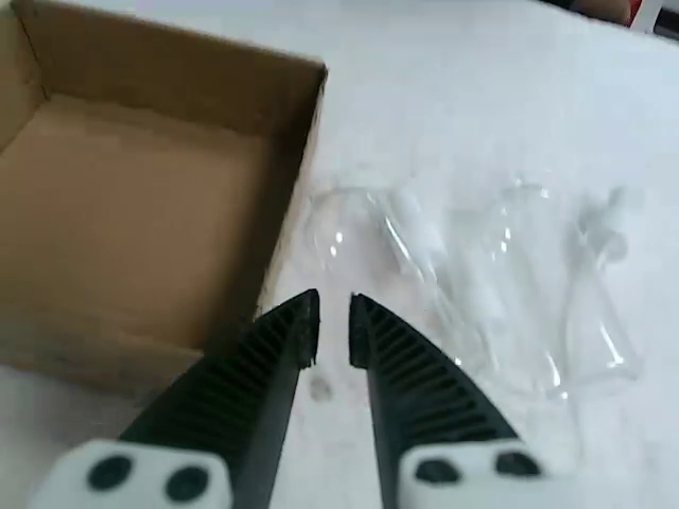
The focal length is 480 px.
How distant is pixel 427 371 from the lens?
0.106 meters

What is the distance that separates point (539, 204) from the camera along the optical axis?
289 mm

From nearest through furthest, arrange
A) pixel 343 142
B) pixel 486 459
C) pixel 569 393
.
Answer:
pixel 486 459
pixel 569 393
pixel 343 142

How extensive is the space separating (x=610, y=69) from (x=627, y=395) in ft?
0.937

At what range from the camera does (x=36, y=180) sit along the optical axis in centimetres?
23.7

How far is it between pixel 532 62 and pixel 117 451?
1.299 feet

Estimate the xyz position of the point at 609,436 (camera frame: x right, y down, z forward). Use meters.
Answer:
(0.114, 0.079, 0.209)

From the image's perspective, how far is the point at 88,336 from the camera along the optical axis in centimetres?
14.8

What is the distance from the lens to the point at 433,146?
0.305 meters

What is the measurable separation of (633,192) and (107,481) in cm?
33.0

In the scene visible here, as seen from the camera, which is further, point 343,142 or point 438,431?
point 343,142

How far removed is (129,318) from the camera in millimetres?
204

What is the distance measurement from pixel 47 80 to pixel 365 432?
0.248 m

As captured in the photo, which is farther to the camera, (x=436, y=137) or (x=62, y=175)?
(x=436, y=137)

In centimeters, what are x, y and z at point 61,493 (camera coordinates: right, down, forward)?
(-4.2, 3.5, 6.9)

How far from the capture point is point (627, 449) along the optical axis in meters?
0.207

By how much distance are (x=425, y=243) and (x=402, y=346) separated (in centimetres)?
14.7

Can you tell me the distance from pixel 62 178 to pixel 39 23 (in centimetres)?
7.5

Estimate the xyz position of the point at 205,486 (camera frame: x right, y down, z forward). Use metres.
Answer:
(-0.022, 0.036, 0.074)

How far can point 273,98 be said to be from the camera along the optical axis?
9.68 inches

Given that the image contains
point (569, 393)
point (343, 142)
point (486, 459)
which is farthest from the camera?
point (343, 142)

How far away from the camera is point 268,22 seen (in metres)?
0.355

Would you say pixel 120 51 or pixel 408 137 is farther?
pixel 408 137
